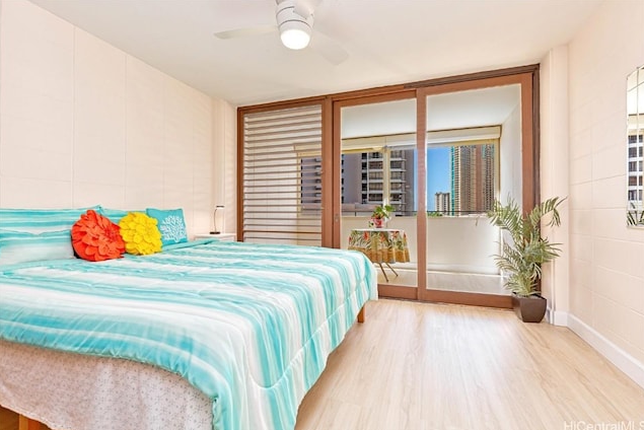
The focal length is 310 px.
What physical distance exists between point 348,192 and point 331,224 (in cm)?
70

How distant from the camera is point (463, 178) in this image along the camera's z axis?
4.19 metres

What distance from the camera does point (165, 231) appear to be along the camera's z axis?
9.00ft

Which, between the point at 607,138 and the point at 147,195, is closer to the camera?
the point at 607,138

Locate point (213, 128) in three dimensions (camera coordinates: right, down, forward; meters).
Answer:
(-1.41, -1.12, 3.96)

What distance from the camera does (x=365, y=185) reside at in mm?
4867

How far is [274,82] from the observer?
11.2ft

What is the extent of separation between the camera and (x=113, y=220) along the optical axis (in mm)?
2422

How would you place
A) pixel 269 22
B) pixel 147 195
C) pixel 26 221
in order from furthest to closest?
pixel 147 195
pixel 269 22
pixel 26 221

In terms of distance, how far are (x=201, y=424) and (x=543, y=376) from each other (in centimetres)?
191

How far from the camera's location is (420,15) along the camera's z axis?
87.6 inches

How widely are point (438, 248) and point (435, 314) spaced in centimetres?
170

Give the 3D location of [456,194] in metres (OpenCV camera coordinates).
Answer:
(1.87, -0.29, 4.22)

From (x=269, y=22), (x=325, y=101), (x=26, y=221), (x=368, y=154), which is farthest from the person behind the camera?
(x=368, y=154)

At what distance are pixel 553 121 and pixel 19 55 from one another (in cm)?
413

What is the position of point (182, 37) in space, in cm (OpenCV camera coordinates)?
(-116, -147, 252)

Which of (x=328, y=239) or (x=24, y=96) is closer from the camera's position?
(x=24, y=96)

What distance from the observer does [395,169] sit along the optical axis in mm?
4820

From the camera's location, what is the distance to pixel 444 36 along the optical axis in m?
2.48

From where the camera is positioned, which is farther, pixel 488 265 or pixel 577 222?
pixel 488 265

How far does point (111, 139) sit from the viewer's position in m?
2.66

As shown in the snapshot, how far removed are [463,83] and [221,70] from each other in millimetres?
2508

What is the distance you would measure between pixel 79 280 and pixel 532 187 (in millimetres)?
3562
